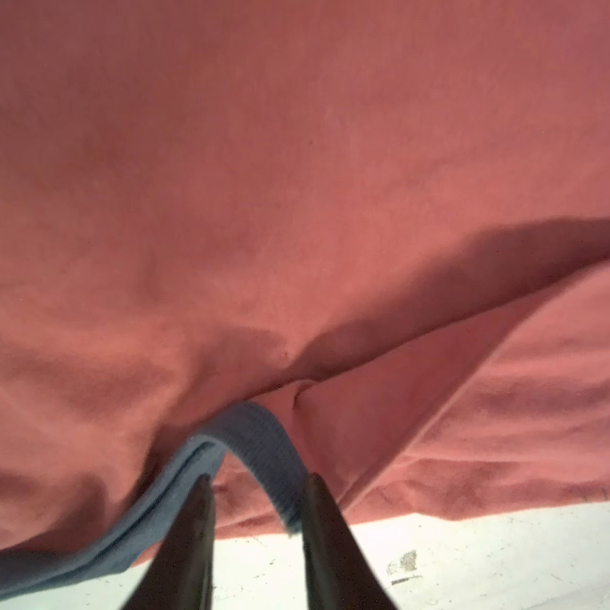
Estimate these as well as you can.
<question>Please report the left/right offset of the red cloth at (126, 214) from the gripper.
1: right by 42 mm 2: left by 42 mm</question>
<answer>2</answer>
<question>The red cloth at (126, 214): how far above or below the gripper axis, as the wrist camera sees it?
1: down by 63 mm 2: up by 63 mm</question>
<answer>2</answer>
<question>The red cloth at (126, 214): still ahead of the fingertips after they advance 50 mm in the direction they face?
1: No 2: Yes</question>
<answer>1</answer>
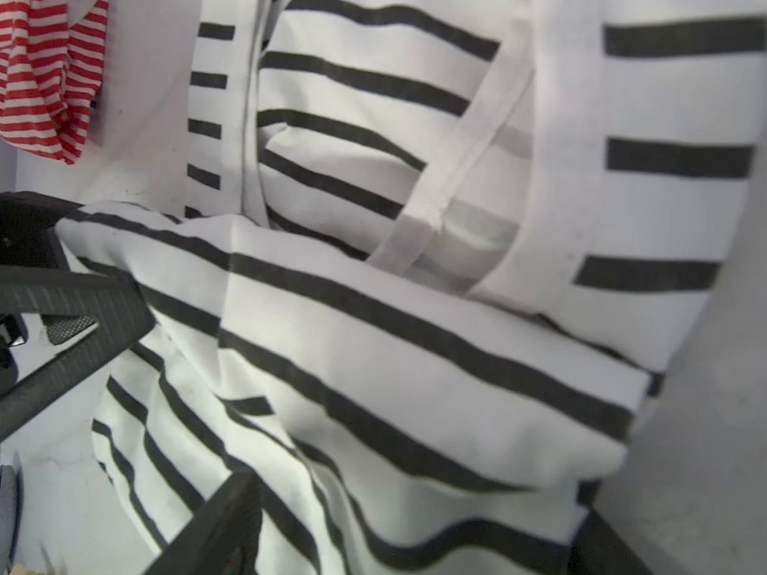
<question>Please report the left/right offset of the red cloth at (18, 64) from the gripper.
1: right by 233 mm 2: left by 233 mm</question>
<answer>2</answer>
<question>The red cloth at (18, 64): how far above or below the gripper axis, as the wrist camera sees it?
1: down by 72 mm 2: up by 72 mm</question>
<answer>2</answer>
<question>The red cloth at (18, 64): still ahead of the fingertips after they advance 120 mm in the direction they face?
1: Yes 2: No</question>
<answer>1</answer>
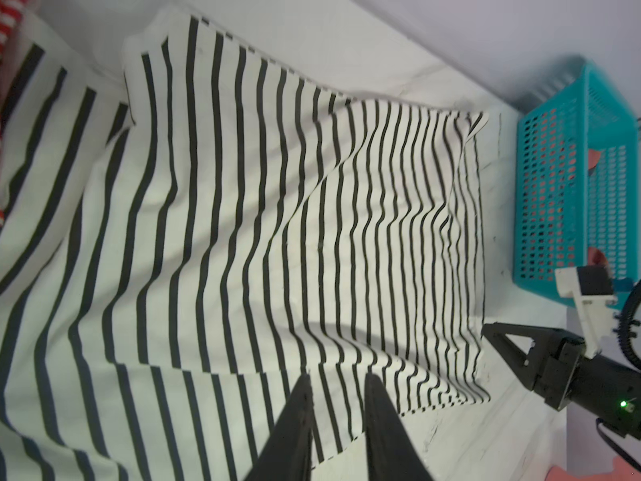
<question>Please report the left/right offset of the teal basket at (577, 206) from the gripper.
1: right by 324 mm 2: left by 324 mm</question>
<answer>1</answer>
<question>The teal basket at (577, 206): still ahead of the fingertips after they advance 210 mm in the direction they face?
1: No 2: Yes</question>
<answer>2</answer>
